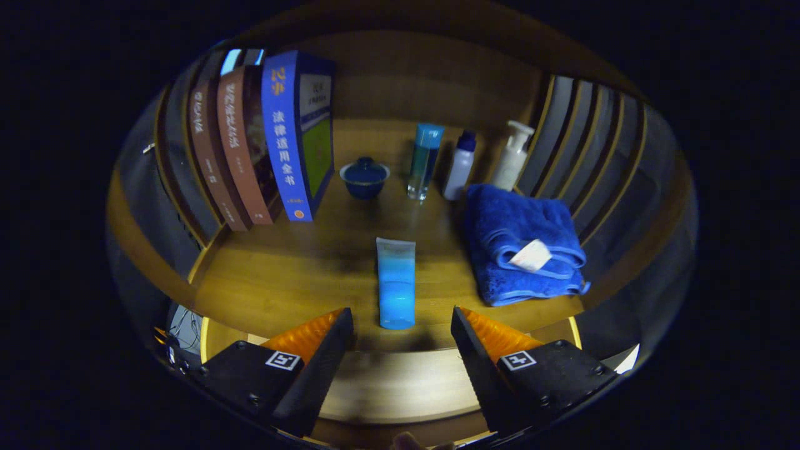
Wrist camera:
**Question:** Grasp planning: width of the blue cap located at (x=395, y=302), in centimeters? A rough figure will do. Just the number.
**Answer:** 3

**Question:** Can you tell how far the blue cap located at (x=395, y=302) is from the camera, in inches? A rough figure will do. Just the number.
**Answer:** 7

